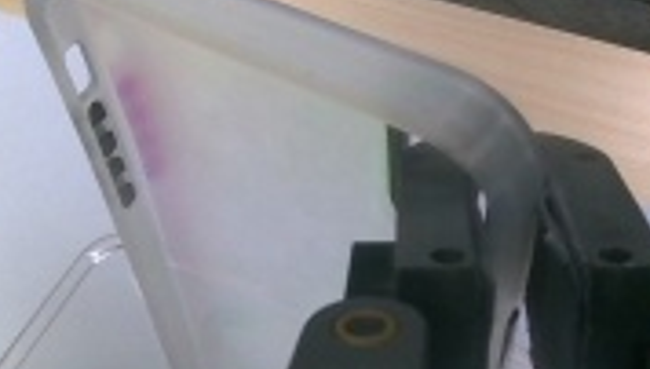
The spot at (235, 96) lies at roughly 94 millimetres from the camera.
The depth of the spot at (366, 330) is 72 millimetres.
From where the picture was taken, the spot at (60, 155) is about 286 millimetres away.
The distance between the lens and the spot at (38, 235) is 265 millimetres.
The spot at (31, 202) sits 274 millimetres from the camera.
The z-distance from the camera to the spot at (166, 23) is 85 millimetres.
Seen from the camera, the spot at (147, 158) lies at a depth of 125 millimetres.
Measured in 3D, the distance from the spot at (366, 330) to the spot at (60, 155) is 235 millimetres.
